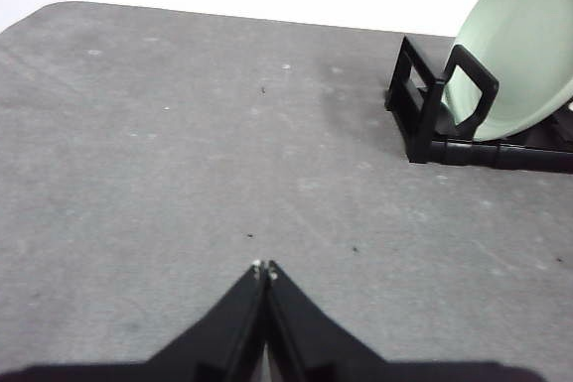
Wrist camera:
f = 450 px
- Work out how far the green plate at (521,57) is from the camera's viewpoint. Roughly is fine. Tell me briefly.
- The depth of the green plate at (521,57) is 17in.
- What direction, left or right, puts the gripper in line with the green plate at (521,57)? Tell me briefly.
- With the gripper as reference, the green plate at (521,57) sits to the right.
